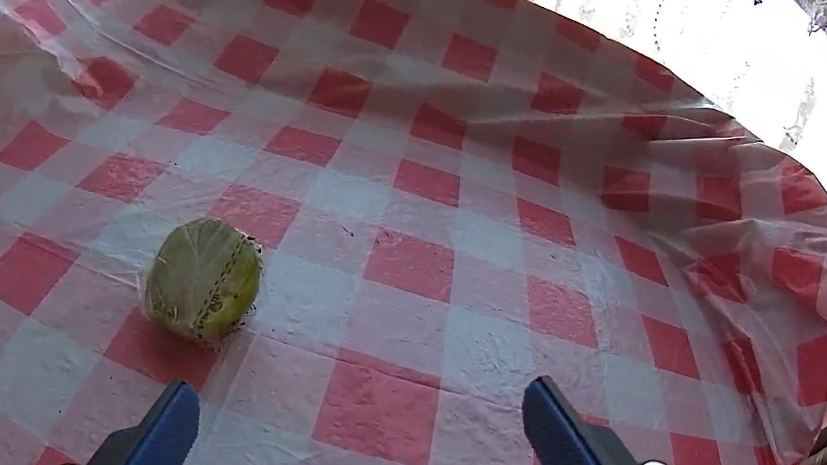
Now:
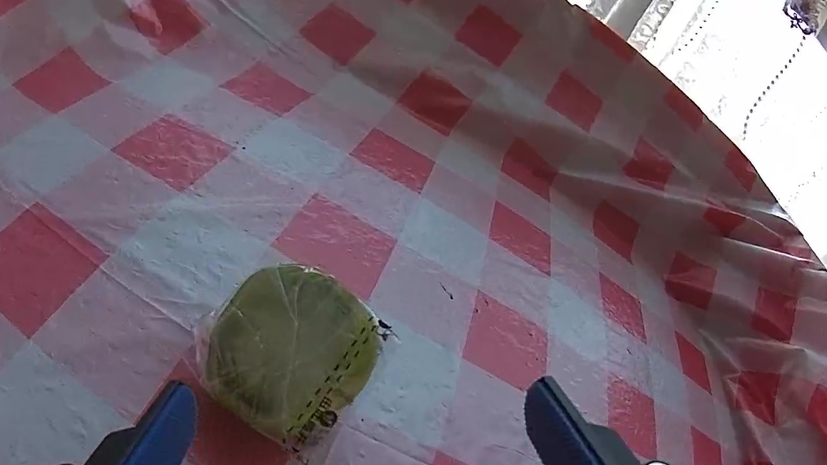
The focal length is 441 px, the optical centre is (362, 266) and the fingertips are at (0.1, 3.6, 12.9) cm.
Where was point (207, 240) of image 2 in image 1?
[150, 230]
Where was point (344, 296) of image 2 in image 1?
[226, 229]
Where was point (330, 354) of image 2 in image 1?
[217, 267]
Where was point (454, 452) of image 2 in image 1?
[357, 347]
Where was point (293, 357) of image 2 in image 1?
[195, 276]
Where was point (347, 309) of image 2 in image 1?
[227, 236]
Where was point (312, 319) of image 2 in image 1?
[207, 249]
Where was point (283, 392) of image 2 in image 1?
[190, 300]
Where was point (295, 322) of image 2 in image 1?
[196, 254]
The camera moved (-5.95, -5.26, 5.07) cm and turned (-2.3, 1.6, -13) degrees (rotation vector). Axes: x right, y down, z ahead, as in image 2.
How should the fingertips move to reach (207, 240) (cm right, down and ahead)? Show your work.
Match in image 1: (150, 230)
Lens distortion: too large to triangulate
Estimated depth ≈ 20.6 cm
Right of the camera ≈ -7.6 cm
Down from the camera ≈ -1.3 cm
Offset = (right, down, depth) - fingertips = (-7.6, -1.3, 20.6) - (0.1, 3.6, 12.9) = (-7.7, -4.9, 7.7) cm
Between the fingers? no
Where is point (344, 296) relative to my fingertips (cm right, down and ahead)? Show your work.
Match in image 1: (226, 229)
Lens distortion: small
With the camera's turn undone = (226, 229) rotated by (2.3, -1.6, 13) degrees = (226, 179)
Parallax in x = 226 - 344 = -118 px
Pixels from centre = 226 - 362 = -136 px
Depth = (focal length × move right - pixels from centre × move ahead) / parallax = (441 × (-5.95) - (-136) × 5.07) / (-118) = (-2623.95 - (-689.52)) / (-118) = -1934.43 / (-118) = 16.4 cm
Right of the camera = (x - centre x) × depth / focal length = (344 - 362) × 16.4 / 441 = -0.7 cm
Down from the camera = (y - centre y) × depth / focal length = (296 - 266) × 16.4 / 441 = 1.1 cm
Offset = (right, down, depth) - fingertips = (-0.7, 1.1, 16.4) - (0.1, 3.6, 12.9) = (-0.8, -2.5, 3.5) cm
Between the fingers? no
